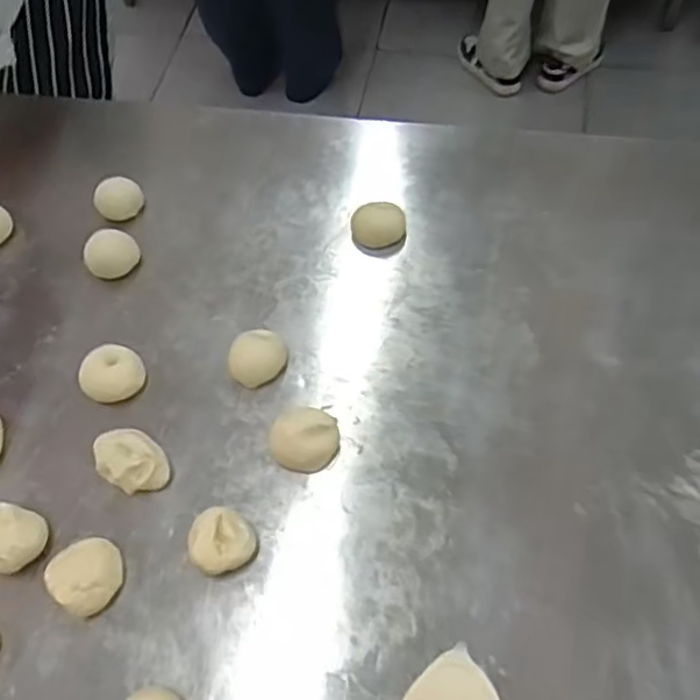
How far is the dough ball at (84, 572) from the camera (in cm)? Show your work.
Opposite edges: (43, 577), (124, 577)
Actual size: about 5.9 cm
Apparent size = 124 - 43 = 81 px
Focal length: about 690 px
Depth = focal length * actual size / apparent size = 690 * 5.9 / 81 = 50.3 cm
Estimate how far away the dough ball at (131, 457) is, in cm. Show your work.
Opposite edges: (94, 462), (169, 462)
Actual size: about 5.9 cm
Apparent size = 169 - 94 = 75 px
Depth = focal length * actual size / apparent size = 690 * 5.9 / 75 = 54.3 cm
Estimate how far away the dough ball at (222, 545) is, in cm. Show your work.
Opposite edges: (187, 541), (258, 541)
Actual size: about 5.3 cm
Apparent size = 258 - 187 = 71 px
Depth = focal length * actual size / apparent size = 690 * 5.3 / 71 = 51.5 cm
